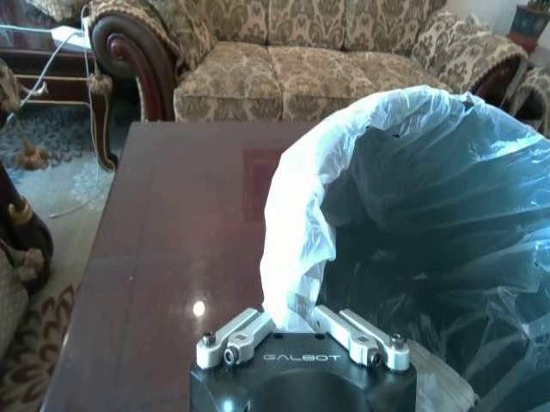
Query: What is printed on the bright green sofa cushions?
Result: The sofa cushions aren't bright green; they are beige and brown with a leafy pattern.
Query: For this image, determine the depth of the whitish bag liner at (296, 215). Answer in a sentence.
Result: It's about 0.6 feet away.
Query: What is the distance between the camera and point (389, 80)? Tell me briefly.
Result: Around 5.2 feet.
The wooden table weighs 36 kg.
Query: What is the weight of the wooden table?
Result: 36 kg
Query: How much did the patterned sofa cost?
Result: Can't tell from the photo.
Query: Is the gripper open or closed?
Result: It looks closed.
